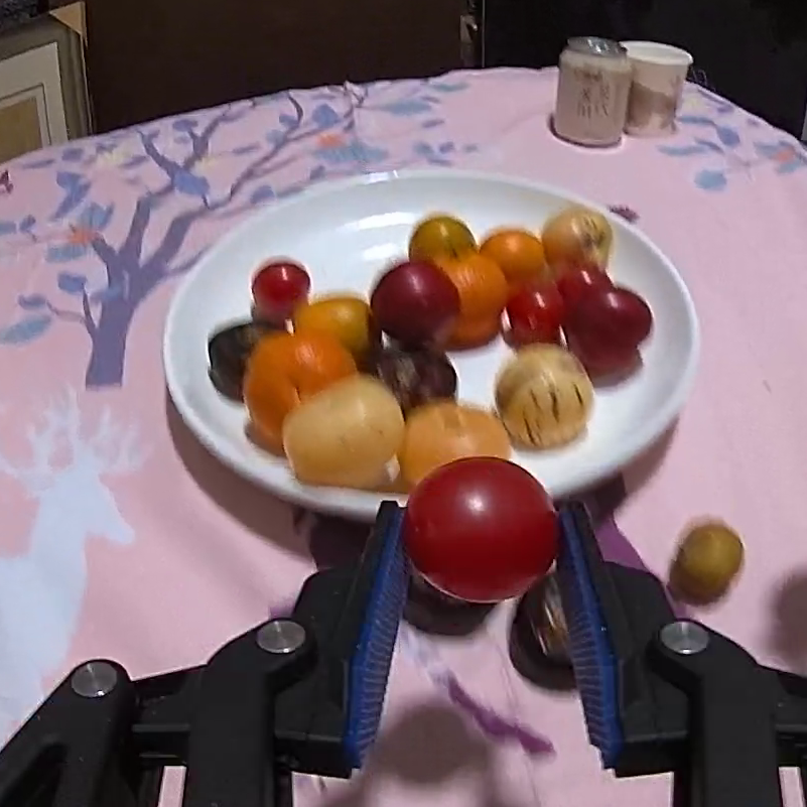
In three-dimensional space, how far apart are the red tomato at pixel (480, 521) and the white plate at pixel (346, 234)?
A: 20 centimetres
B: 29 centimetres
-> B
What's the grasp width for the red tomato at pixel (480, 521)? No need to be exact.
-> 3 centimetres
